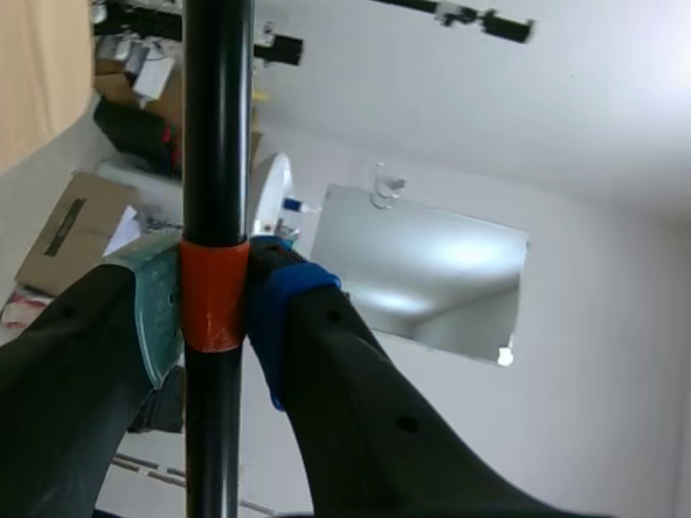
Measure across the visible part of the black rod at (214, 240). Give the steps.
Real span ≈ 1.3 cm
Edges: (182, 240), (246, 240)
Span in the image = 246 − 182 = 64 px
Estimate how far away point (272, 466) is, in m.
2.255
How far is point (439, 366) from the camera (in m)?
2.269
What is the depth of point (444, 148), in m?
2.273
